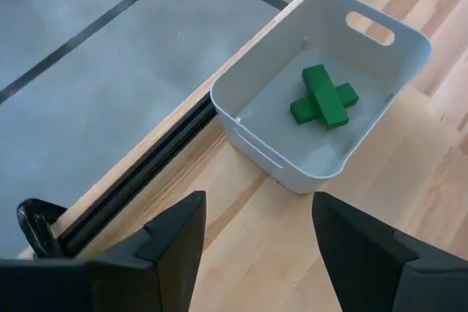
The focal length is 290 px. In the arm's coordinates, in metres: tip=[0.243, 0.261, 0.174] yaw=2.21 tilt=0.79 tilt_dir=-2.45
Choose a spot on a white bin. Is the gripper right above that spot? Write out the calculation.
White bin: at (325, 70)
Where the gripper would land: (260, 256)
Offset right in the image ≈ 0.080 m
Offset up in the image ≈ 0.197 m
Image right, in the arm's axes = (cos(yaw), sin(yaw)) = (cos(2.21), sin(2.21)) = (-0.597, 0.803)
Image up, in the arm's axes = (-sin(yaw), cos(yaw)) = (-0.803, -0.597)
Move = offset right × image right + offset up × image up = 0.080 × (-0.597, 0.803) + 0.197 × (-0.803, -0.597) = (-0.206, -0.053) m
Target = tip + move = (0.243, 0.261) + (-0.206, -0.053) = (0.037, 0.208) m
Length of the move = √((-0.206)² + (-0.053)²) = 0.213 m
Lined up (within 0.02 m)? 0.213 ≥ 0.02, so no
